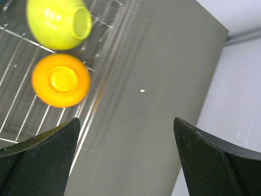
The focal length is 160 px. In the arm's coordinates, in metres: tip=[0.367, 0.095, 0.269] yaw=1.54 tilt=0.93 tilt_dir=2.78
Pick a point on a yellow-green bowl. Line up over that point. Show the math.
Yellow-green bowl: pixel (57, 24)
Where the gripper would land: (84, 105)
Offset right in the image ≈ -0.060 m
Offset up in the image ≈ 0.134 m
Image right, in the arm's axes = (cos(yaw), sin(yaw)) = (cos(1.54), sin(1.54)) = (0.031, 1.000)
Image up, in the arm's axes = (-sin(yaw), cos(yaw)) = (-1.000, 0.031)
Move = offset right × image right + offset up × image up = -0.060 × (0.031, 1.000) + 0.134 × (-1.000, 0.031) = (-0.136, -0.056) m
Goal = tip + move = (0.367, 0.095) + (-0.136, -0.056) = (0.231, 0.039) m
Length of the move = √((-0.136)² + (-0.056)²) = 0.147 m
Lined up before moving (within 0.02 m)? 0.147 ≥ 0.02, so no
